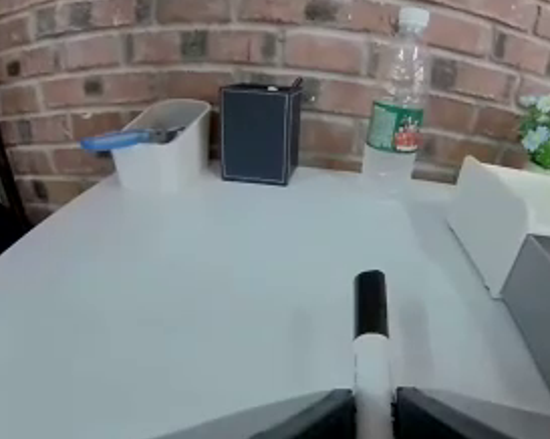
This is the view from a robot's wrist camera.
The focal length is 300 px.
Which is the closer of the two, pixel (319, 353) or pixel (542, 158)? Pixel (319, 353) is nearer the lens.
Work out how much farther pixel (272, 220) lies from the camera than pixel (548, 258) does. Pixel (272, 220) sits 18.0 centimetres further back.
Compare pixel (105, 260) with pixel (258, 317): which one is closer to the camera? Looks like pixel (258, 317).
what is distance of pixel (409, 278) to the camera Roughly 23.2 centimetres.
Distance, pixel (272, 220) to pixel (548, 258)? That's roughly 25.3 centimetres.
